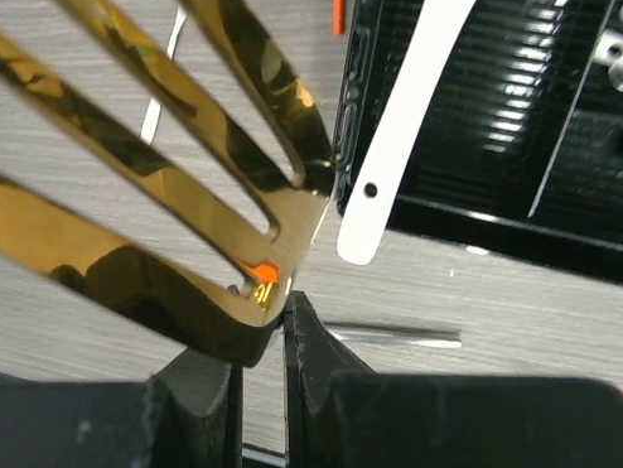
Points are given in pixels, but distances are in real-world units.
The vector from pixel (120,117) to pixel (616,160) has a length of 25 cm.
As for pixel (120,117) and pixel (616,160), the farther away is pixel (120,117).
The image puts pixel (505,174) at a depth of 23 cm.
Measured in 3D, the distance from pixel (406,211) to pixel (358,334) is 12 cm.
